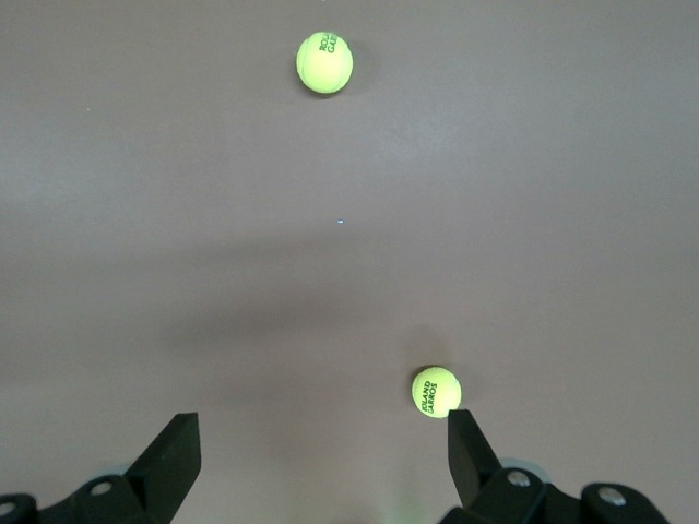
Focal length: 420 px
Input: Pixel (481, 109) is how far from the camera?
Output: 55.7 centimetres.
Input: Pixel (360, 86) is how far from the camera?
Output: 55.2 centimetres.
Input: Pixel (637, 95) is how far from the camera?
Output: 55.3 centimetres.
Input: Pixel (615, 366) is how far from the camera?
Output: 63.0 centimetres.
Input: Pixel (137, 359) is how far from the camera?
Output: 63.0 centimetres.
